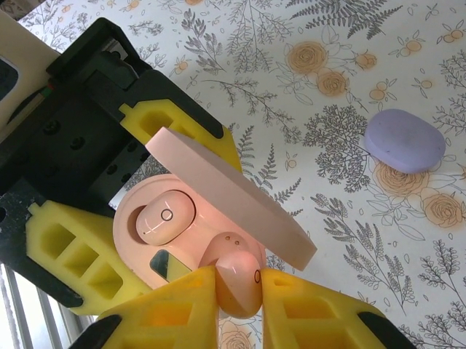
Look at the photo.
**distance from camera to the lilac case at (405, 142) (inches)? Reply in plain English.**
From where the picture was taken, the lilac case at (405, 142) is about 8.6 inches away.

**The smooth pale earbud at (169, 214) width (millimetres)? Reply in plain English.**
The width across the smooth pale earbud at (169, 214) works out to 15 millimetres.

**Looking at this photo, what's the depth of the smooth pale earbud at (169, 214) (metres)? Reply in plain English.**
The smooth pale earbud at (169, 214) appears at a camera distance of 0.096 metres.

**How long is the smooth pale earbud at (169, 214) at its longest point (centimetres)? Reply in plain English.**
Judging from the image, the smooth pale earbud at (169, 214) is about 2.1 centimetres long.

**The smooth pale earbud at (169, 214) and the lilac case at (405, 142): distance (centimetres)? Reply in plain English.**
Between the smooth pale earbud at (169, 214) and the lilac case at (405, 142), the distance is 20.2 centimetres.

